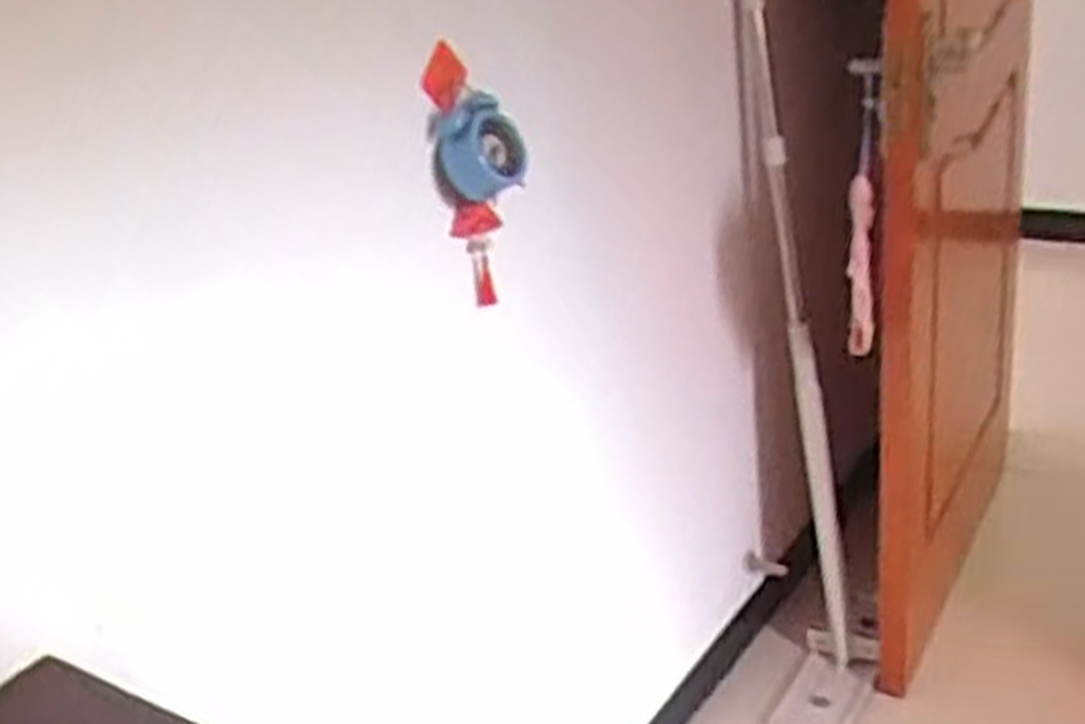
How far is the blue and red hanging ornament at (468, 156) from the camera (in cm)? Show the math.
Edges: (449, 42), (486, 308)
True size ≈ 26.7 cm
Apparent size = √((486 − 449)² + (308 − 42)²) = 269 px
Focal length ≈ 1230 px
Distance from the camera = focal length × true size ÷ apparent size = 1230 × 26.7 ÷ 269 = 122.1 cm
